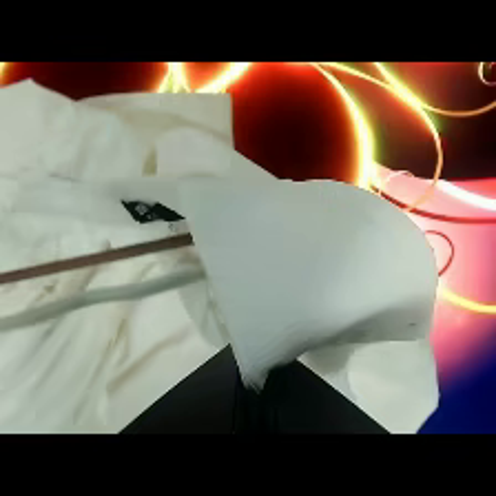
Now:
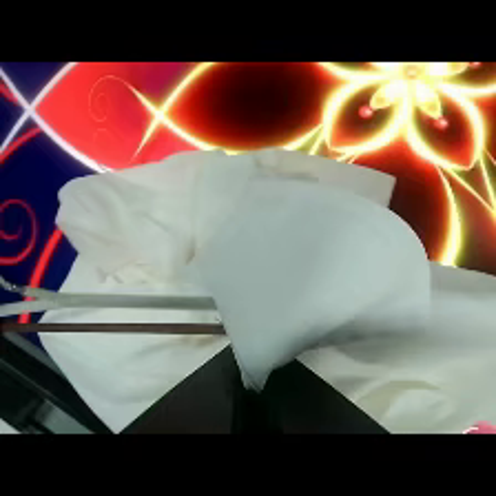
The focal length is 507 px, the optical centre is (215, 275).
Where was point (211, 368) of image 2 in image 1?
on the gripper
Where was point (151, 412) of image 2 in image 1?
on the gripper
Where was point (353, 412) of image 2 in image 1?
on the gripper
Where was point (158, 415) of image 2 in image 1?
on the gripper
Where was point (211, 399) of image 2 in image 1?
on the gripper
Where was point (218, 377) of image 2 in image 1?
on the gripper
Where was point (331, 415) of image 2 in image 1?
on the gripper
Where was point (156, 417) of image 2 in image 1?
on the gripper
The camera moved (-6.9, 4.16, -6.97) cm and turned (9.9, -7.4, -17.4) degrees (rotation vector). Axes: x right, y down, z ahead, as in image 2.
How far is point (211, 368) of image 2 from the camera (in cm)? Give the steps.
Same point in image 1: it moves with the camera, so can't triangulate
Depth by eye: about 14.4 cm
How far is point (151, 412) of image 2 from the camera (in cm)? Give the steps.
Same point in image 1: it moves with the camera, so can't triangulate
Depth by eye: about 11.5 cm
